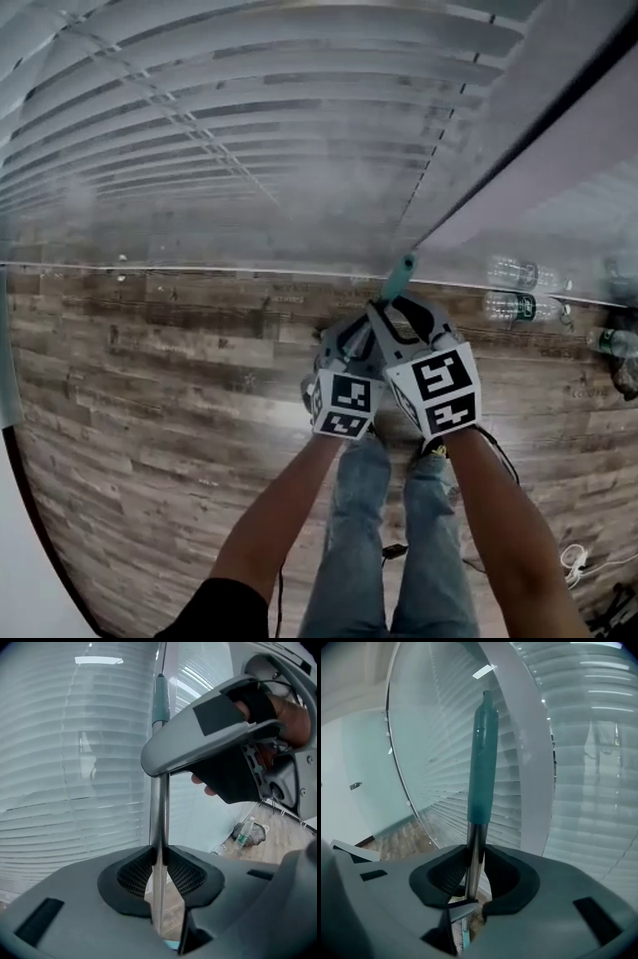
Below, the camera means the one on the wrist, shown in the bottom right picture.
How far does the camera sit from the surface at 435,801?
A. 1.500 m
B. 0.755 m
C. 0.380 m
C
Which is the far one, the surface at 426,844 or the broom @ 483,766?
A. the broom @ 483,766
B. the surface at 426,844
B
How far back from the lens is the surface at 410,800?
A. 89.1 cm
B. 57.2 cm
A
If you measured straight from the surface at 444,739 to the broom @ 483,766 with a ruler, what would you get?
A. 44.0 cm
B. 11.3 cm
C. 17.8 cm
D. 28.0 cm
C
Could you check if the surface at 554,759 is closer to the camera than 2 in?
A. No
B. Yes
A
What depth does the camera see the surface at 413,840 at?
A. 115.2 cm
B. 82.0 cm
A
